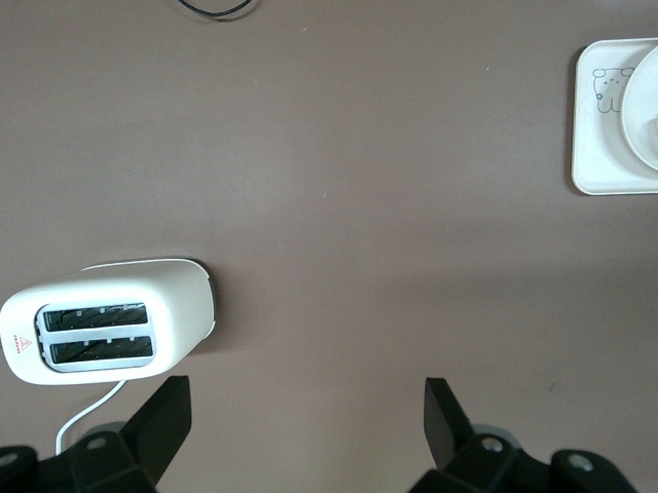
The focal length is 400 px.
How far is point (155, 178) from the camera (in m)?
0.61
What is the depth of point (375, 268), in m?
0.62
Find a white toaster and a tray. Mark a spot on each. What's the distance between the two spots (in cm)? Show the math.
White toaster: at (104, 319), depth ~ 51.4 cm
Tray: at (606, 135), depth ~ 58.8 cm
Offset across the image ~ 75.1 cm
Depth offset = 58.8 - 51.4 = 7.4 cm
Straight-line distance = sqrt(offset across the image**2 + depth offset**2) = sqrt(75.1**2 + 7.4**2) = 75.5 cm
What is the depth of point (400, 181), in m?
0.60
